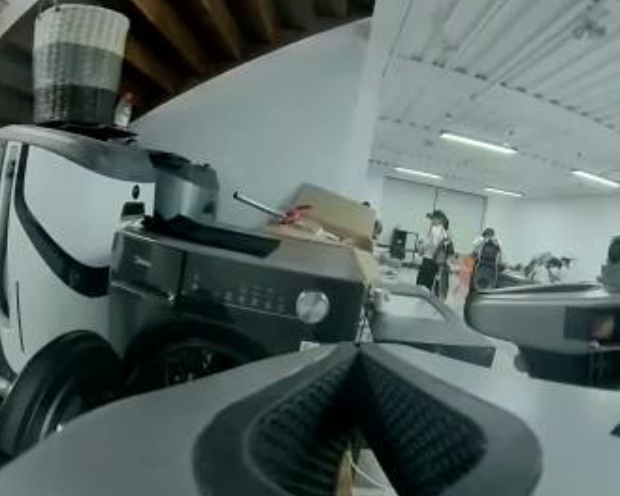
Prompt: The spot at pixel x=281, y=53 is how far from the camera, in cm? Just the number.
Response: 177.2

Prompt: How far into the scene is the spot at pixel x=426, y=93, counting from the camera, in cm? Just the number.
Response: 284.4

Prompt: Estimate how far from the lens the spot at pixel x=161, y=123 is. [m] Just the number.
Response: 1.888

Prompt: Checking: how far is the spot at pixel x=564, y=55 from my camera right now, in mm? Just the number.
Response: 1447

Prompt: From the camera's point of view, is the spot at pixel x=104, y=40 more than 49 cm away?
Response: Yes

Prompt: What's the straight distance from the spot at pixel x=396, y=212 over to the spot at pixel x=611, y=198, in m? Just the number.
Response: 4.214

